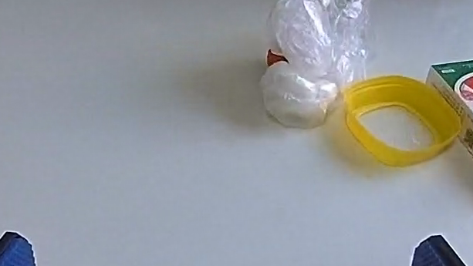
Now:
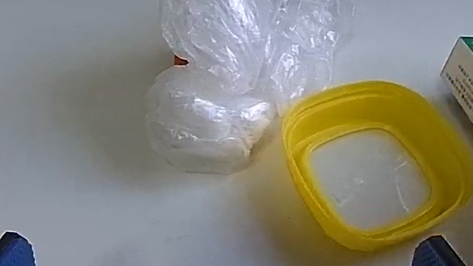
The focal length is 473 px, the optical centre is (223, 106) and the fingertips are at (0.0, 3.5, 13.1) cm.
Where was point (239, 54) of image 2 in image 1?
[321, 51]
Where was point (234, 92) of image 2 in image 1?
[317, 74]
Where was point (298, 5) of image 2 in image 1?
[343, 32]
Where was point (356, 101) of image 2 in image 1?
[385, 87]
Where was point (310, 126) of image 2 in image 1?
[359, 101]
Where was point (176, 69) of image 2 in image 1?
[279, 63]
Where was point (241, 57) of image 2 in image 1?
[322, 53]
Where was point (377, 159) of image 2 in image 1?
[401, 120]
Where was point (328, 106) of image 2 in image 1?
[368, 89]
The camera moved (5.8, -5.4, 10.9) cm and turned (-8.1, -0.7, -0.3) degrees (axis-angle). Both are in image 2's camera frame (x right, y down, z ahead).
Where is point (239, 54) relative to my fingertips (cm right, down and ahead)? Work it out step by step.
In image 1: (321, 51)
Lens distortion: small
With the camera's turn undone = (321, 51) rotated by (8.1, 0.7, 0.3) degrees = (330, -18)
Shift in x = 330 - 239 = 91 px
Pixels from centre = 330 - 223 = 107 px
Depth = (focal length * move right - pixels from centre * move ahead) / shift = (473 * 5.8 - 107 * 10.9) / 91 = (2743.4 - 1166.3) / 91 = 1577.1 / 91 = 17.3 cm
Right of the camera = (x - centre x) * depth / focal length = (239 - 223) * 17.3 / 473 = 0.6 cm
Down from the camera = (y - centre y) * depth / focal length = (54 - 106) * 17.3 / 473 = -1.9 cm
From the fingertips = (right, down, depth) - fingertips = (0.6, -1.9, 17.3) - (0.0, 3.5, 13.1) = (0.6, -5.4, 4.2) cm
Between the fingers? no
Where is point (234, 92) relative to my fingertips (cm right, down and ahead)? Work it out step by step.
In image 1: (317, 74)
Lens distortion: small
With the camera's turn undone = (317, 74) rotated by (8.1, 0.7, 0.3) degrees = (325, 6)
Shift in x = 325 - 234 = 91 px
Pixels from centre = 325 - 223 = 102 px
Depth = (focal length * move right - pixels from centre * move ahead) / shift = (473 * 5.8 - 102 * 10.9) / 91 = (2743.4 - 1111.8) / 91 = 1631.6 / 91 = 17.9 cm
Right of the camera = (x - centre x) * depth / focal length = (234 - 223) * 17.9 / 473 = 0.4 cm
Down from the camera = (y - centre y) * depth / focal length = (92 - 106) * 17.9 / 473 = -0.5 cm
From the fingertips = (right, down, depth) - fingertips = (0.4, -0.5, 17.9) - (0.0, 3.5, 13.1) = (0.4, -4.0, 4.8) cm
Between the fingers? no
